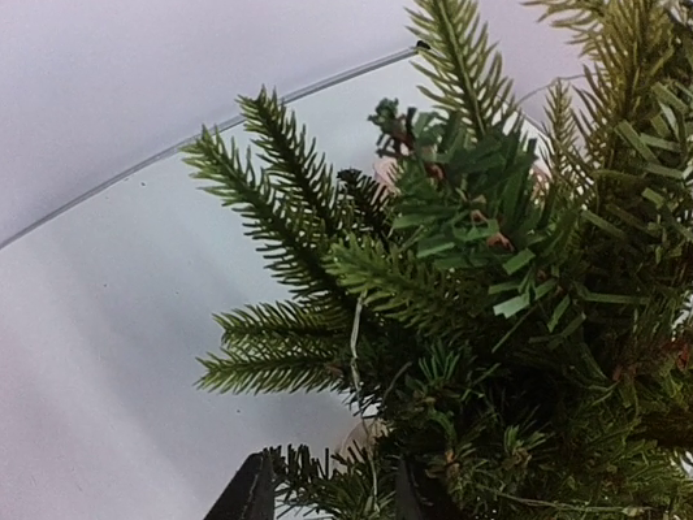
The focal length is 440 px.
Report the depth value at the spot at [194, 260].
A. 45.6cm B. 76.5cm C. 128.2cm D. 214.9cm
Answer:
A. 45.6cm
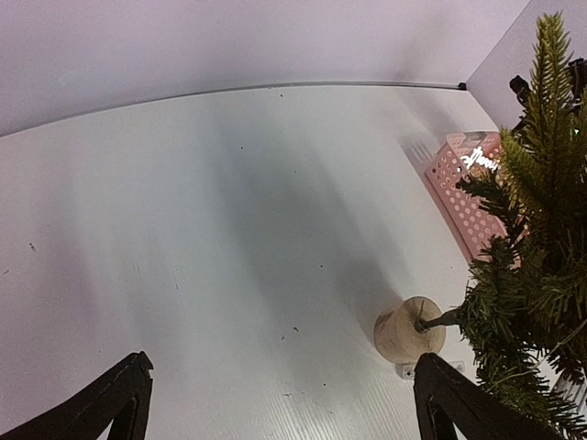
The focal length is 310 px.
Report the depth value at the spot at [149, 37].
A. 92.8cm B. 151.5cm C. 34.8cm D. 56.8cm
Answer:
C. 34.8cm
